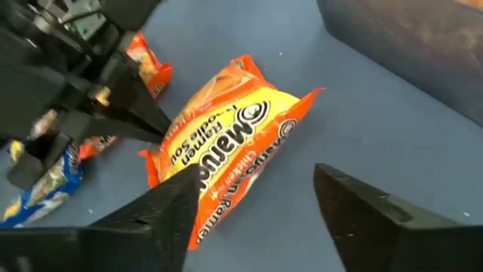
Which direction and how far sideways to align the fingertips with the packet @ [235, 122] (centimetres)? left: 1.3
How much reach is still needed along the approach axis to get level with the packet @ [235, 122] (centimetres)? 5.4
